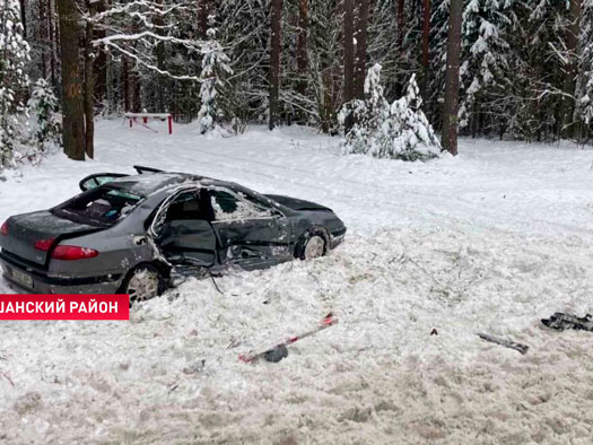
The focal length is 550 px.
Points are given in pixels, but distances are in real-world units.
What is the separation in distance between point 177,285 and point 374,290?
2.26 meters

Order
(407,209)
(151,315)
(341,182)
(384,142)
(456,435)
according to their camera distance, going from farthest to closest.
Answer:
(384,142) → (341,182) → (407,209) → (151,315) → (456,435)

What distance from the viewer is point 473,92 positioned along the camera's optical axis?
2341 cm

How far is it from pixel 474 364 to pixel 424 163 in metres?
11.6

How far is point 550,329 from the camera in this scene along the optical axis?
17.8 feet

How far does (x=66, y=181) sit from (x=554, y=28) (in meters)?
20.0

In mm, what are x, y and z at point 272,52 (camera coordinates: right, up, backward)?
(-1048, 7628, -24569)

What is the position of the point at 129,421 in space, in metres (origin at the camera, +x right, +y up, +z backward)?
(-1.18, -1.42, -3.96)

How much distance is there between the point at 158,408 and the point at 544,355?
3.39 meters

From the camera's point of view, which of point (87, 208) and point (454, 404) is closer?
point (454, 404)

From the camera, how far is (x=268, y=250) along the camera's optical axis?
688 cm

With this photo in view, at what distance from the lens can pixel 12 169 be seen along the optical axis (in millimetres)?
11952

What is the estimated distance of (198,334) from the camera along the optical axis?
5.29 meters

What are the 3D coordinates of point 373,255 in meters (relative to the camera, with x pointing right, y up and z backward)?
(1.09, -0.47, -7.69)

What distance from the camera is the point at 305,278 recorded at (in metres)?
6.64

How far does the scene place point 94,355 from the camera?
4.87 m

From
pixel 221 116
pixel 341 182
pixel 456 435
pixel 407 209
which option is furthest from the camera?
pixel 221 116

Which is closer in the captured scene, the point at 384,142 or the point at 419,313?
the point at 419,313

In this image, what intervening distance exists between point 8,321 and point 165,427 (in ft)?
8.23

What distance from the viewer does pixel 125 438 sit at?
149 inches

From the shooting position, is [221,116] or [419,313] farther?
[221,116]

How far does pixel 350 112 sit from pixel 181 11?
742 centimetres

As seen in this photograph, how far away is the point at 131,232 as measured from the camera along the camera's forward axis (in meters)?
5.71
